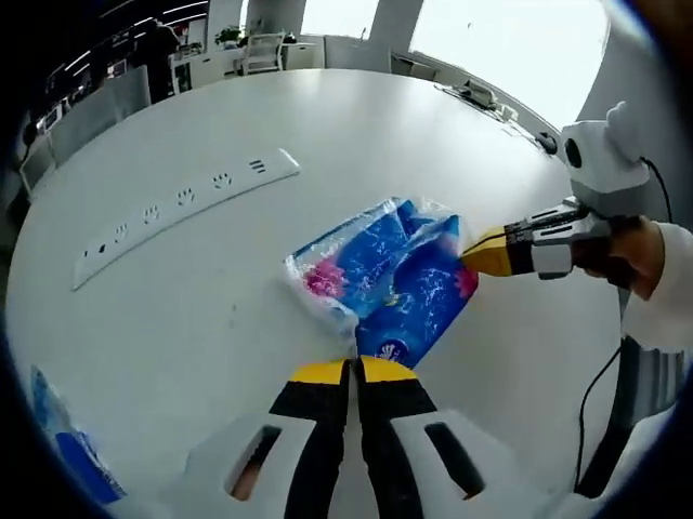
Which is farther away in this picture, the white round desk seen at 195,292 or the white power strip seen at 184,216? the white power strip
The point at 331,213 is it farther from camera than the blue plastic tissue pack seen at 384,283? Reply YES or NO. YES
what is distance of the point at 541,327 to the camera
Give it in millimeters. approx. 164 mm
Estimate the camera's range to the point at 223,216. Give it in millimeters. approx. 169 mm
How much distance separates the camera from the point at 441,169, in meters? approx. 0.282 m
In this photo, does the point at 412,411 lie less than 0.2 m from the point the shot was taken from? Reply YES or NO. YES
